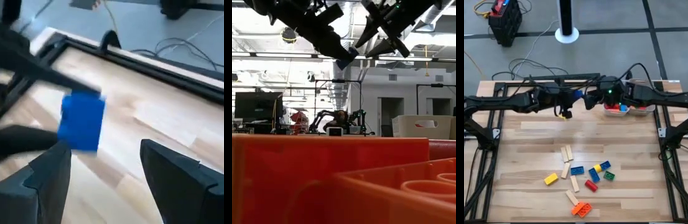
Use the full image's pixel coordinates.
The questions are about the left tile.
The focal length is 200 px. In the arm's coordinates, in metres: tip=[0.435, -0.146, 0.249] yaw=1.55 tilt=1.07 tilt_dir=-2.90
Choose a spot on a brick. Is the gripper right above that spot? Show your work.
Brick: pixel (82, 121)
Spot straight below the gripper: (169, 221)
Error right in the image ≈ -0.011 m
Error up in the image ≈ 0.014 m
Image right, in the arm's axes = (cos(yaw), sin(yaw)) = (cos(1.55), sin(1.55)) = (0.021, 1.000)
Image up, in the arm's axes = (-sin(yaw), cos(yaw)) = (-1.000, 0.021)
Move = error right · image right + error up · image up = -0.011 · (0.021, 1.000) + 0.014 · (-1.000, 0.021) = (-0.014, -0.011) m
New position = tip + move = (0.435, -0.146) + (-0.014, -0.011) = (0.421, -0.157) m
Distance to move = √((-0.014)² + (-0.011)²) = 0.018 m
Lined up (within 0.02 m)? 0.018 < 0.02, so yes
